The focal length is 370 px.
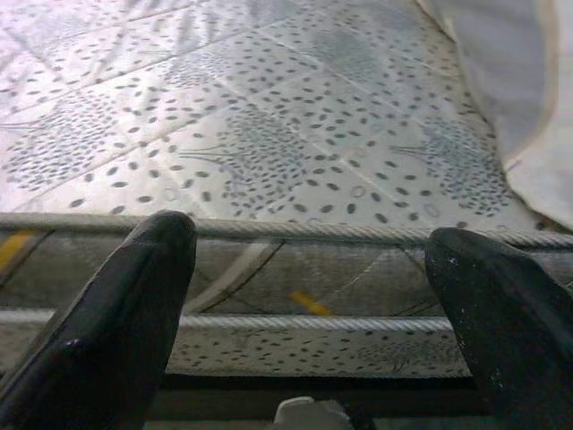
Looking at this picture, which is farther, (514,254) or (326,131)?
(326,131)

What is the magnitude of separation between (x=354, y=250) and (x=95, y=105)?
0.806 feet

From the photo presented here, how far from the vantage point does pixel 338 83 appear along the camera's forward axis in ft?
1.133

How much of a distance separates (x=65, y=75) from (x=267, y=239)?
0.852 ft

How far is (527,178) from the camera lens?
0.776 ft

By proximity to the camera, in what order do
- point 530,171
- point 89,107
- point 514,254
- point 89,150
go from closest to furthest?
1. point 514,254
2. point 530,171
3. point 89,150
4. point 89,107

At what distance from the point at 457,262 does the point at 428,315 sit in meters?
0.191

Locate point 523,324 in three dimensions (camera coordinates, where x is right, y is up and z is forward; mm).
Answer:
(42, -19, 64)

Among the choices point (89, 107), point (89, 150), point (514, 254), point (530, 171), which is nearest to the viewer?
point (514, 254)

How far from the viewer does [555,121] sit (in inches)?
8.83

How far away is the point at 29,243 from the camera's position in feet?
0.741

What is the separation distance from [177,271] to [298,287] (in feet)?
0.529

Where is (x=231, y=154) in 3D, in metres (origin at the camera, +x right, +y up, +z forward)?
(-0.042, 0.045, 0.271)

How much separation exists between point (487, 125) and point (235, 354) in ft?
0.969

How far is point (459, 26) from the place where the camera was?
0.351 meters

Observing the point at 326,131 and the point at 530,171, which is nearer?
the point at 530,171

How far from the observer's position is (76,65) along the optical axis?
34.5cm

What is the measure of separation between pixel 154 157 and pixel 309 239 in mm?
130

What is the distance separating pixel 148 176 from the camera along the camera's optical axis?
25.4 cm

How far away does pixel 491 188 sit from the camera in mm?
263

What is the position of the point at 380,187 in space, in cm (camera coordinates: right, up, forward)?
(6.6, 1.9, 25.9)

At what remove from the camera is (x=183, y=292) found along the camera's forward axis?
0.093 meters

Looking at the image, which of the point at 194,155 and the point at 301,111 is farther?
the point at 301,111
